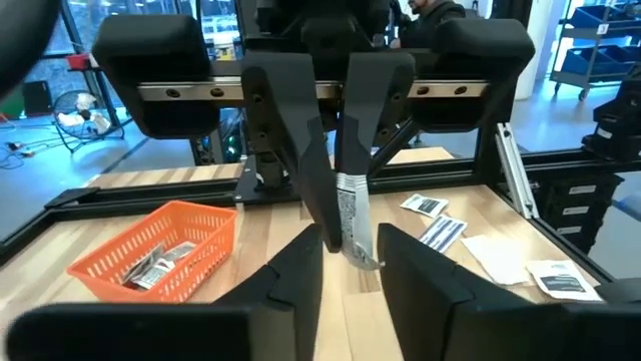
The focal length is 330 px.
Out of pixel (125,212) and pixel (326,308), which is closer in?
pixel (326,308)
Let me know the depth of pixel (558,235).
43.2 cm
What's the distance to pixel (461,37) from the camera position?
13.8 cm
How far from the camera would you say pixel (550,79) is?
405.7 cm
